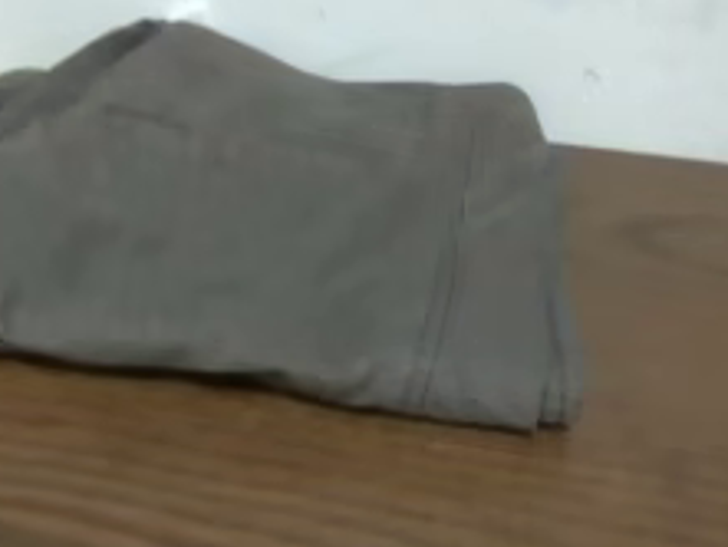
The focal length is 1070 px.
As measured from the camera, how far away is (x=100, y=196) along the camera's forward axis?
0.438 m

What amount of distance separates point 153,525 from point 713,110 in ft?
1.273

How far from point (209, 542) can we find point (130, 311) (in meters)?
0.097

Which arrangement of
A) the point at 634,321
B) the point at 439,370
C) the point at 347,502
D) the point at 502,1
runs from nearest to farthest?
the point at 347,502 < the point at 439,370 < the point at 634,321 < the point at 502,1

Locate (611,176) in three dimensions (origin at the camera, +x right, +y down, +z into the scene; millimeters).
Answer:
(133, -52, 569)

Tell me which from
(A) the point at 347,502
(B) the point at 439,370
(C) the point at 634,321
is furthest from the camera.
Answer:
(C) the point at 634,321

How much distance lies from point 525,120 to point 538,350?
0.594 ft

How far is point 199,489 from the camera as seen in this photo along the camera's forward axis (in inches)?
13.89

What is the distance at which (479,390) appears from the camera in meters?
0.378

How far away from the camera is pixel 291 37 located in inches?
23.32

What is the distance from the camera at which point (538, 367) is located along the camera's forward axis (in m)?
0.384

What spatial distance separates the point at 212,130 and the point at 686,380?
0.238 m

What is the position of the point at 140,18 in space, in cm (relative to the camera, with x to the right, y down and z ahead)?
(-12.2, -14.0, 60.1)

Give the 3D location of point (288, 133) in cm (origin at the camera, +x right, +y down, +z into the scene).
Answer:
(-3.5, -6.5, 50.7)

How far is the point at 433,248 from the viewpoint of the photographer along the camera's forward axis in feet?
1.413

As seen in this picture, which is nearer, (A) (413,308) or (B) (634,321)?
(A) (413,308)

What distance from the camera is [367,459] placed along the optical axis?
369 mm

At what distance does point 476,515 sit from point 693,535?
0.072 m

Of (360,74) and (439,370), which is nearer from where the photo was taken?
(439,370)

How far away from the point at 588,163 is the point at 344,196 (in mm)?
182

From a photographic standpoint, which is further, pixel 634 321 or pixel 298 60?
pixel 298 60

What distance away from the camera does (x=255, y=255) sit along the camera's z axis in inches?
16.73

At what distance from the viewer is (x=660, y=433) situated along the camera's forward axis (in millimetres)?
387
